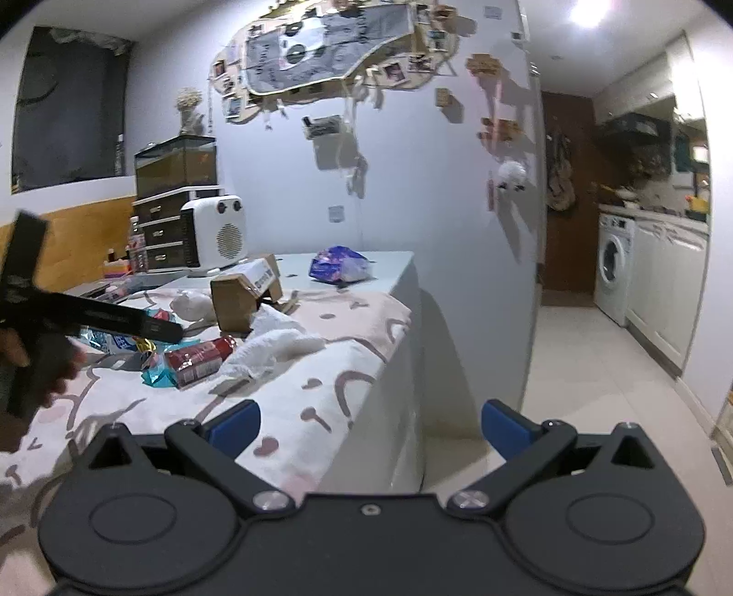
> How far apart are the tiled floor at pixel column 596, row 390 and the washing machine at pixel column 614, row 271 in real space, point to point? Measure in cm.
My estimate is 128.4 centimetres.
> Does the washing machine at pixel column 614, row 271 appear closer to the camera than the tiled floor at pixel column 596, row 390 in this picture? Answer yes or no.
no
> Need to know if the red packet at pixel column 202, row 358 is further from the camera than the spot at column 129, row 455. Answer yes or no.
yes
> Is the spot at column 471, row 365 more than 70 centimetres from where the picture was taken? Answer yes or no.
yes
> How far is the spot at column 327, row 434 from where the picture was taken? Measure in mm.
Somewhere near 278 millimetres.
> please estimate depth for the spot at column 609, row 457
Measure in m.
0.063 metres.
